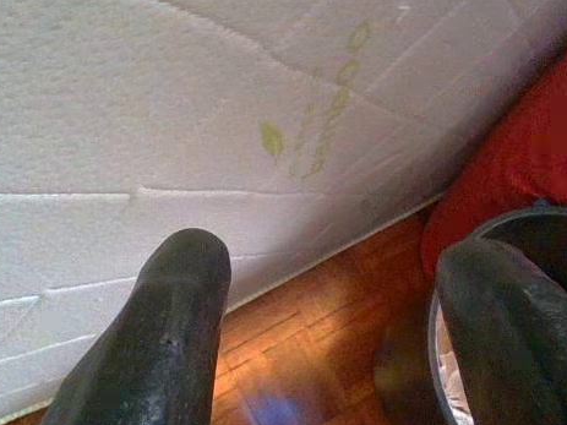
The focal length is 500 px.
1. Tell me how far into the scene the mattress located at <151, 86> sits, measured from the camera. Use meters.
~0.195 m
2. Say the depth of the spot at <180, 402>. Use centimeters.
~6.3 cm
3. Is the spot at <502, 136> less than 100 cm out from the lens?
yes
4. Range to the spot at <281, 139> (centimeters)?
~29.3 cm
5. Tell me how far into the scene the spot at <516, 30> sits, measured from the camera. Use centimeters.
~32.8 cm
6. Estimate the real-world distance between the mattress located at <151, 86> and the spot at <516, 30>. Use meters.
~0.254 m
